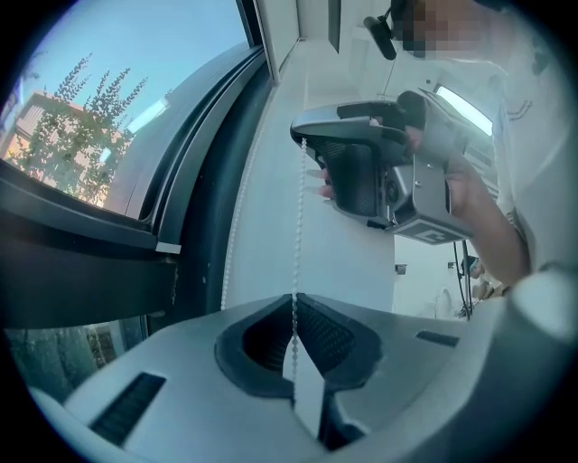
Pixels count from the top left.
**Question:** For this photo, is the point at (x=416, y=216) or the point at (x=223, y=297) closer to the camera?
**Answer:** The point at (x=416, y=216).

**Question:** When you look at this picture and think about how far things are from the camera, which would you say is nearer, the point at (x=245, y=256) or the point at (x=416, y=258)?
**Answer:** The point at (x=245, y=256).

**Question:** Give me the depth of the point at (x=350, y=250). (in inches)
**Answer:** 6.2 inches.

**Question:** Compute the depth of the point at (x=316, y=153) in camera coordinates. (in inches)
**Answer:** 5.4 inches.

